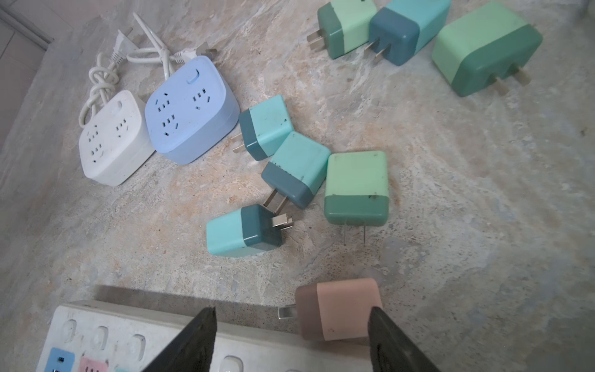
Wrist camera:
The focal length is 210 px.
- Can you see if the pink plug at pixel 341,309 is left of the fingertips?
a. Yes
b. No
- b
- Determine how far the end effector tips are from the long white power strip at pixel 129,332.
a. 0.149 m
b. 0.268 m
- a
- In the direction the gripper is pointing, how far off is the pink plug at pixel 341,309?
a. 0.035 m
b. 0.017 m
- b
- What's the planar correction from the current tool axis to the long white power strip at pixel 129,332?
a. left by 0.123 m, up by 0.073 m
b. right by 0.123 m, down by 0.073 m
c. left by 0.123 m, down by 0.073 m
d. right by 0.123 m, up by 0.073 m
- c
